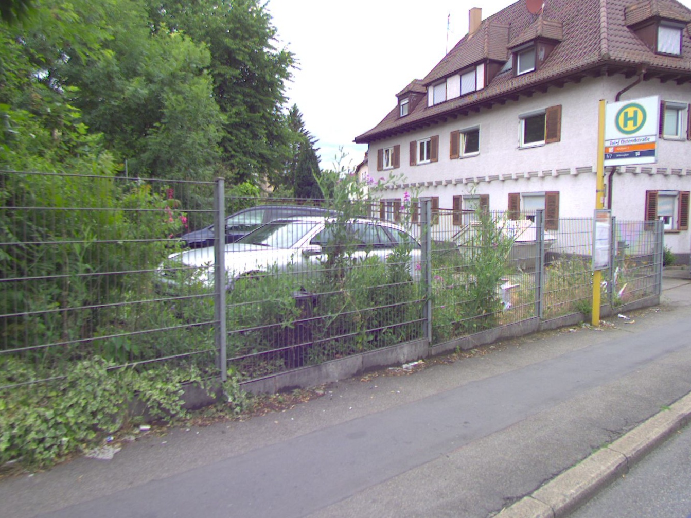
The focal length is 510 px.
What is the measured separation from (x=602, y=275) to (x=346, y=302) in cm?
629

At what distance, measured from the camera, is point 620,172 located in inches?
673

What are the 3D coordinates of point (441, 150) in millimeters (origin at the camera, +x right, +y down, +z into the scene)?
(4610, -5058, 24872)

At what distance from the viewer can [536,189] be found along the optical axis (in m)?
20.2

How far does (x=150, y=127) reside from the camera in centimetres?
1108

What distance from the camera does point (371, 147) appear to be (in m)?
32.0

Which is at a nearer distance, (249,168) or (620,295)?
(620,295)

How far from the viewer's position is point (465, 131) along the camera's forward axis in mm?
23276

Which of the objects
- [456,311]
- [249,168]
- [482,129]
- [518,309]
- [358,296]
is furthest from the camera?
[249,168]

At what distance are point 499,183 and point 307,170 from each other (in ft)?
65.1

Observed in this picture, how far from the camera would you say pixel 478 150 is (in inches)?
880

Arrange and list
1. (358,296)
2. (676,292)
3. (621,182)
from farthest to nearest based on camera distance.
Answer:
1. (621,182)
2. (676,292)
3. (358,296)

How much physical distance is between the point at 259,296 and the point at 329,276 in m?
0.80

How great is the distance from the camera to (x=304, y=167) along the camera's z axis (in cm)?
3861

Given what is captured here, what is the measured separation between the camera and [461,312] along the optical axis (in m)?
6.43

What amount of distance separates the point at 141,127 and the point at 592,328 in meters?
10.9

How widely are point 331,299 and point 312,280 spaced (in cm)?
68

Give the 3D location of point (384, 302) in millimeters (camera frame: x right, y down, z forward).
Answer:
(398, 431, 5359)

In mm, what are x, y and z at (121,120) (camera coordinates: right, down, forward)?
(-5595, -3311, 12296)

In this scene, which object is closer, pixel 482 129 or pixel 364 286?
pixel 364 286

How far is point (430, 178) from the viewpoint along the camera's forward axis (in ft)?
84.6

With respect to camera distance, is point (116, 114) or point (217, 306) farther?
point (116, 114)

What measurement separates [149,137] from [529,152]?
46.2ft
